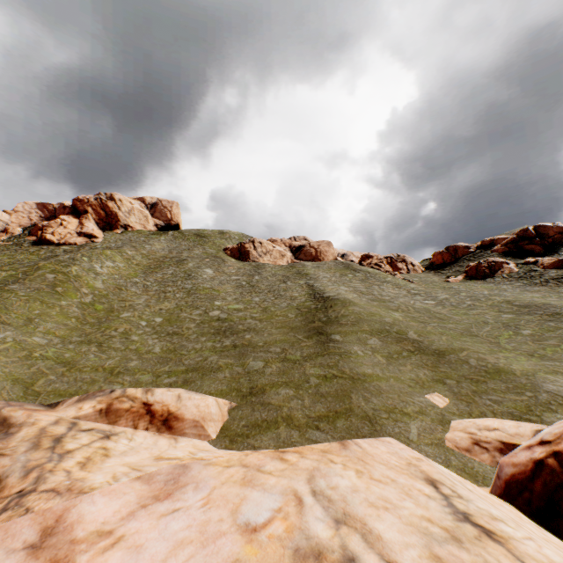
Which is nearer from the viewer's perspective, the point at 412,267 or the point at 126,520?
the point at 126,520

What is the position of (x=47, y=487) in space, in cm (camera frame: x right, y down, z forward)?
(-556, 489, 668)

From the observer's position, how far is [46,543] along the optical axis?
2480 mm

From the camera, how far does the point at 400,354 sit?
1870cm

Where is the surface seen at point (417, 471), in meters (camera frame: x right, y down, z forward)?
(2.11, 2.95, 4.38)

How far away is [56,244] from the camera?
59.6m

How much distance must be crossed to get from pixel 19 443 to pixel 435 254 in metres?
68.3

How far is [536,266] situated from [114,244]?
245 feet

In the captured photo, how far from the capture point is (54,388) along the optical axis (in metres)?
16.6

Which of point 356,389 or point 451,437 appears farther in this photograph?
point 356,389

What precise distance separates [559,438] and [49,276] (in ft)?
134

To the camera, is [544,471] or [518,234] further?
[518,234]

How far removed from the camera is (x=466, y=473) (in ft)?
31.3

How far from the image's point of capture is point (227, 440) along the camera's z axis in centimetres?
1209

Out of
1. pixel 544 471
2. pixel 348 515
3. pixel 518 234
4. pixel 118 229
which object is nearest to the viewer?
pixel 348 515

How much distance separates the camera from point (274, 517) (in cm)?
294

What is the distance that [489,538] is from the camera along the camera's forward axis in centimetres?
309

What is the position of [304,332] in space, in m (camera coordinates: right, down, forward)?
(1.94, 4.28, 23.39)

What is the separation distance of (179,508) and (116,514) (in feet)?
2.05

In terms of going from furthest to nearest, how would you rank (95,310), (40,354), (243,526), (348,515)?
(95,310), (40,354), (348,515), (243,526)

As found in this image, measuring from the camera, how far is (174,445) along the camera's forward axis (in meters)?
11.1

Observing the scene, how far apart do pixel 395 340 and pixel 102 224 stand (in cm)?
7405

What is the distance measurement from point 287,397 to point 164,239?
63.5 m
